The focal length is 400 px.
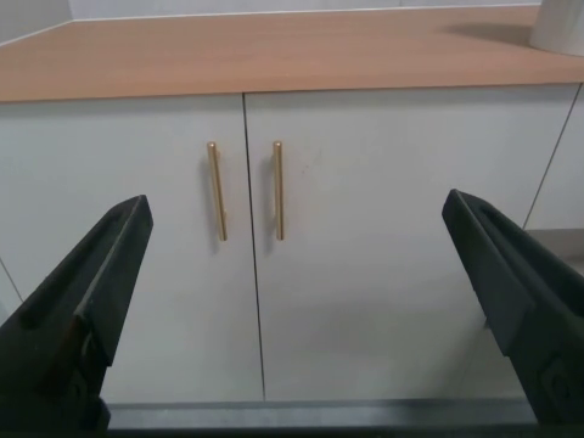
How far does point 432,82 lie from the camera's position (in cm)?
43.4

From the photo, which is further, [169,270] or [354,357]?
[354,357]

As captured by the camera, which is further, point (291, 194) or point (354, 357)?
point (354, 357)

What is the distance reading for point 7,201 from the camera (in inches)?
19.42

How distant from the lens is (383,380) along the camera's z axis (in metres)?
0.778

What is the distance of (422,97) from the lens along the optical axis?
1.470ft

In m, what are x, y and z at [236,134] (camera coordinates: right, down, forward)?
(-0.066, -0.099, 0.461)

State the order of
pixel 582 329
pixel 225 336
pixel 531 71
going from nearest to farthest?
pixel 582 329 → pixel 531 71 → pixel 225 336

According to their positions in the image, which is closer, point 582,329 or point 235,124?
point 582,329

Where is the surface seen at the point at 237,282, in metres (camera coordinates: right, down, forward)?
(-0.085, 0.099, 0.602)

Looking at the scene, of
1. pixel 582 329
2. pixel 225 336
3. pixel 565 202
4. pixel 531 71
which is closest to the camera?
pixel 582 329

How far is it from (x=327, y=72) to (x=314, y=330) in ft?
1.408

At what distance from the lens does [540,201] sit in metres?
0.543

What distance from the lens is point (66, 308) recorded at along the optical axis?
0.255 ft

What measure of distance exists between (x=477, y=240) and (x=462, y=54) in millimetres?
480

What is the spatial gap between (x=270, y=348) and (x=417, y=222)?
1.142ft

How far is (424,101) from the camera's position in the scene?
45.1 cm

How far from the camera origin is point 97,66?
0.486m

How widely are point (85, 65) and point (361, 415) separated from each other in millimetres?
873

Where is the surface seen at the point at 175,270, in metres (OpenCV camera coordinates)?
(-0.177, 0.078, 0.582)

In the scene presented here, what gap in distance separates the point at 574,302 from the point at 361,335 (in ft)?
2.093

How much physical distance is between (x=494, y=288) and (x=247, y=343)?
64.0 cm

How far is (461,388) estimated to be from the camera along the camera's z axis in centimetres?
81.8
